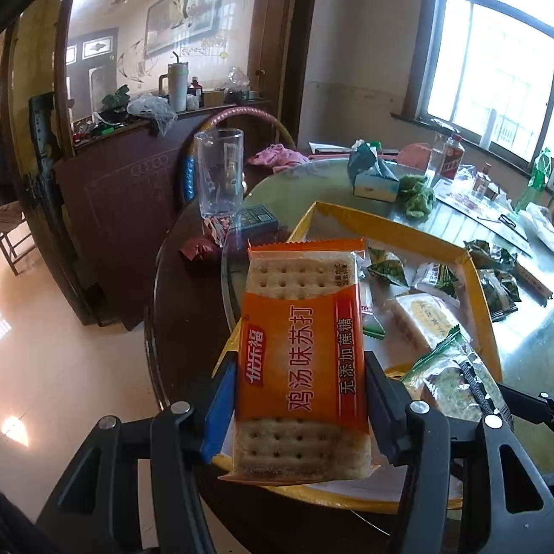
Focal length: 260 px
Q: Tell me how wide the orange soda cracker pack seen at (301, 428) is.
A: Side to side, the width of the orange soda cracker pack seen at (301, 428) is about 52 millimeters.
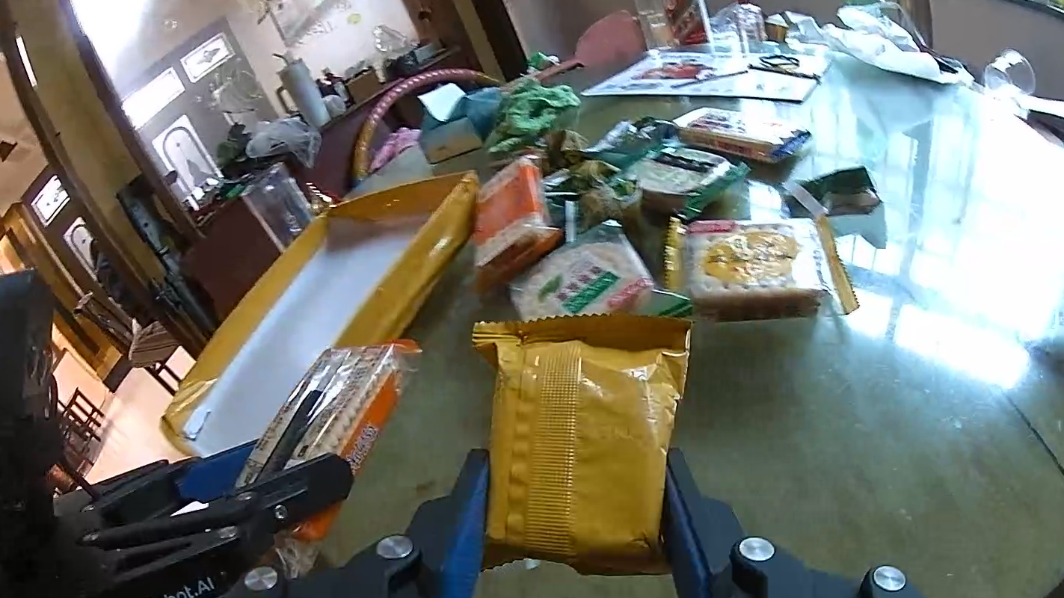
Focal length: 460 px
Q: Tell me how wide the gold foil snack bag seen at (586, 395) is.
A: Side to side, the width of the gold foil snack bag seen at (586, 395) is about 43 millimeters.
